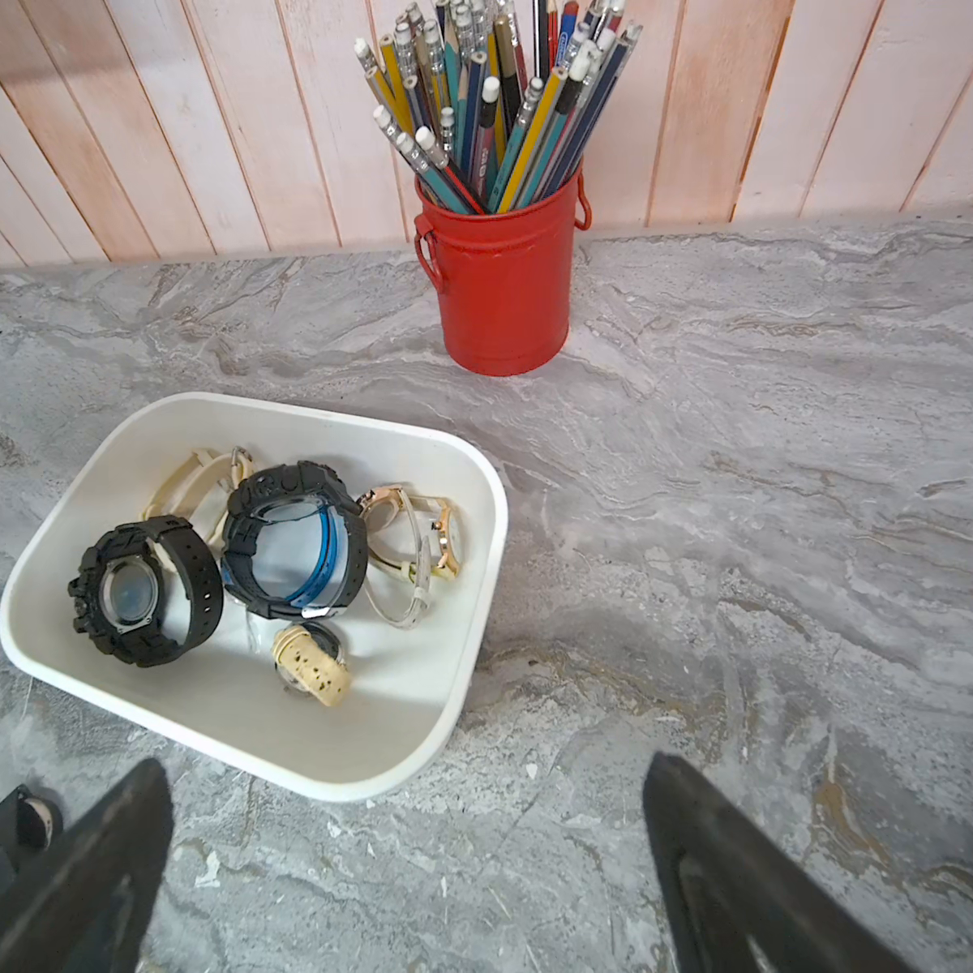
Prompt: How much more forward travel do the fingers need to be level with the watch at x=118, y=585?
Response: Approximately 7.0 inches.

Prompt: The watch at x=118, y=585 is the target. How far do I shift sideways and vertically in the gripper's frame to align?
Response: Left: 6.4 inches and down: 3.7 inches.

